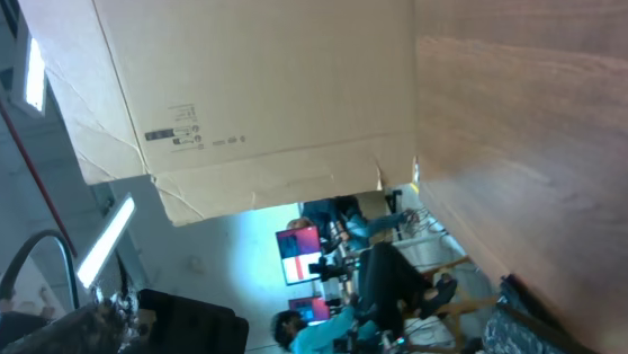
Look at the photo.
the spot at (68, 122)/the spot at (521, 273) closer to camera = The spot at (521, 273)
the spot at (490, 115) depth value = 59.9 cm
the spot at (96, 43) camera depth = 75.9 cm
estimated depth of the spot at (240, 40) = 79.7 cm
